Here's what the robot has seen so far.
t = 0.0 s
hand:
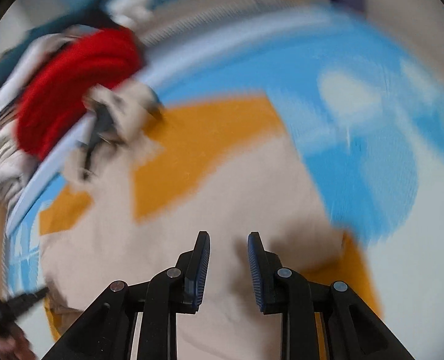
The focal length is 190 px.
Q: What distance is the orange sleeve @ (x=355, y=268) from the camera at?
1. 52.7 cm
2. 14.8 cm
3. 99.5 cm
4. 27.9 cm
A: 2.
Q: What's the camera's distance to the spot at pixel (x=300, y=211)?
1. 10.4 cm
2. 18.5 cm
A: 2.
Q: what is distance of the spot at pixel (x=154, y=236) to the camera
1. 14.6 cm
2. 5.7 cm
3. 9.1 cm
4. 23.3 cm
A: 4.
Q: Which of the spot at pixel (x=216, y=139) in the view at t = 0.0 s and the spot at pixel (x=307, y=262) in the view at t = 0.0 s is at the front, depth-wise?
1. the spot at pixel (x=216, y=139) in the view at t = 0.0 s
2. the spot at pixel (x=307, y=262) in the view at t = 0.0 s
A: 2.
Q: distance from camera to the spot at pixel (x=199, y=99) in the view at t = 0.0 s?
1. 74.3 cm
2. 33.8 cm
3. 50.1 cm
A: 2.
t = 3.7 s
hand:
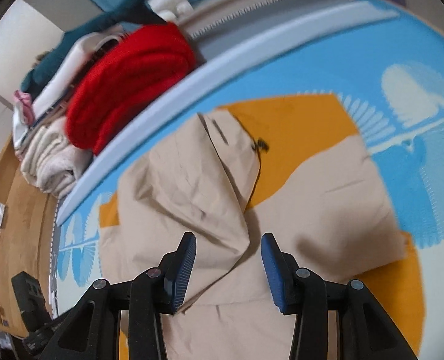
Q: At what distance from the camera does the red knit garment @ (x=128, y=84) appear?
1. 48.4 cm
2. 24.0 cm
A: 1.
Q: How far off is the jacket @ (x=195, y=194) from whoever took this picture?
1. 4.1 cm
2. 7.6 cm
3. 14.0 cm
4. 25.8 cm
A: 4.
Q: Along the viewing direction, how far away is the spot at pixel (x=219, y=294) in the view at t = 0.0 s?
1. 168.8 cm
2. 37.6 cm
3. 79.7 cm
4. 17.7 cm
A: 4.
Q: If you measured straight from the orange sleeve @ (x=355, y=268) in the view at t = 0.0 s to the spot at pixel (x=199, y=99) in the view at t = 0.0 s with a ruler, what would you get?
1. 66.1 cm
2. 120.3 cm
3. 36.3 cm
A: 3.
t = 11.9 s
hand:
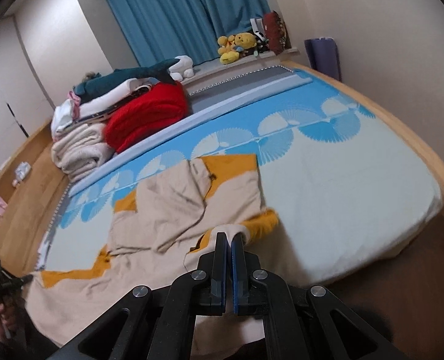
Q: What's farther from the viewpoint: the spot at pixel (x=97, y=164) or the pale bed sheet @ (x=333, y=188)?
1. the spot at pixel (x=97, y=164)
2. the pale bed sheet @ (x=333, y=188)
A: 1.
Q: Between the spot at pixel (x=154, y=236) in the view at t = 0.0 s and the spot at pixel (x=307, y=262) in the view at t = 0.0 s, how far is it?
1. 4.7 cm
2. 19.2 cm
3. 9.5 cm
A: 2.
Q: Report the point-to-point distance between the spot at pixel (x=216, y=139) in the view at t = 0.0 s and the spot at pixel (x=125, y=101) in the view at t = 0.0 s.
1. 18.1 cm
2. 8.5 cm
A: 1.
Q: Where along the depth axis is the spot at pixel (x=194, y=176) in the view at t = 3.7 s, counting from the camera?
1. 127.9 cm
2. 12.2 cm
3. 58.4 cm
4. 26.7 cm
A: 4.
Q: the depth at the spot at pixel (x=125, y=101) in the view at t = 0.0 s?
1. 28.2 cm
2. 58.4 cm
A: 1.
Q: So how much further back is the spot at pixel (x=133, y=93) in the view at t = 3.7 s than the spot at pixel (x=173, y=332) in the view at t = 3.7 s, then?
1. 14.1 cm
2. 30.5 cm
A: 2.
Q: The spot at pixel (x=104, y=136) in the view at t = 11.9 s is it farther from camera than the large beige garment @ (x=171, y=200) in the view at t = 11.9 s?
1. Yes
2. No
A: 1.
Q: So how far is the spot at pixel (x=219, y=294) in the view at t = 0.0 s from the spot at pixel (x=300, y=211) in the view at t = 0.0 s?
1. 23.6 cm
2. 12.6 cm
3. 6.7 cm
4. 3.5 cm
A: 2.
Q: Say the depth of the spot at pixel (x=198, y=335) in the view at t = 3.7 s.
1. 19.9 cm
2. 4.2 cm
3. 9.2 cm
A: 1.
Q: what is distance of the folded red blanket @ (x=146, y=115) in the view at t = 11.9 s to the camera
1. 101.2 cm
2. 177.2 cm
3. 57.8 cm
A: 1.
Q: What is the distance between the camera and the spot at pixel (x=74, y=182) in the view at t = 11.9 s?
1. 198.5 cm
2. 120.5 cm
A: 2.
